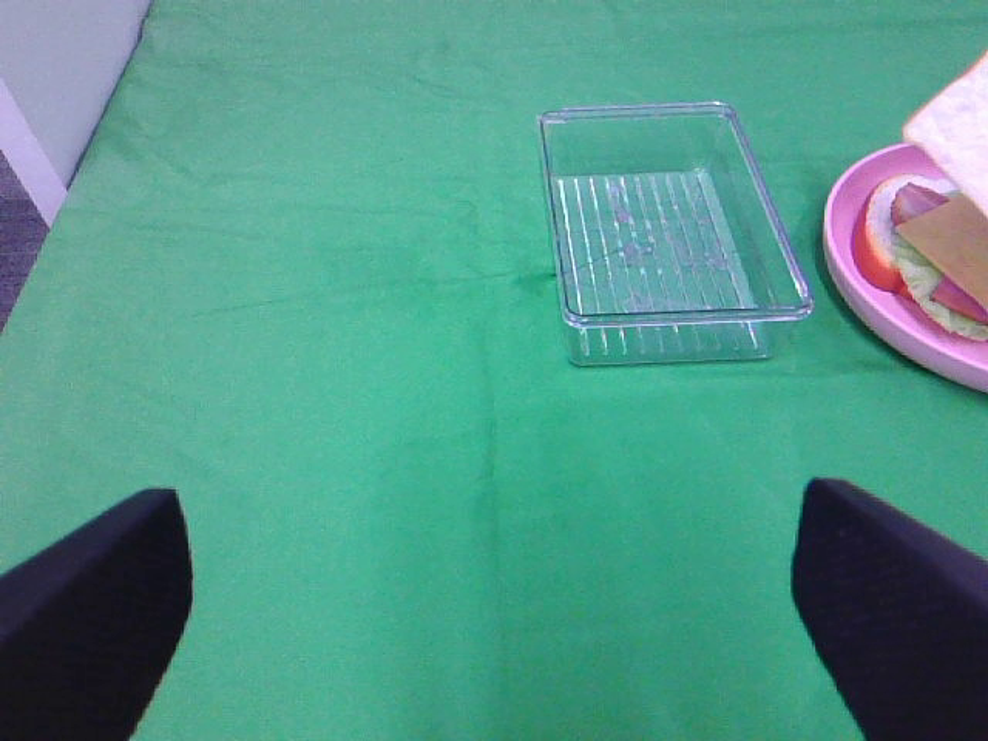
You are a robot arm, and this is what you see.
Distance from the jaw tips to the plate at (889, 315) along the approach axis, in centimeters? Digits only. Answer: 30.7
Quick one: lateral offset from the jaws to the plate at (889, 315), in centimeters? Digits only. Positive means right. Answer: 23.1
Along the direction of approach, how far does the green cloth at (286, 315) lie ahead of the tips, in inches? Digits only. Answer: 13.6
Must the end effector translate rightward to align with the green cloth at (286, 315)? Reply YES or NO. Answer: NO
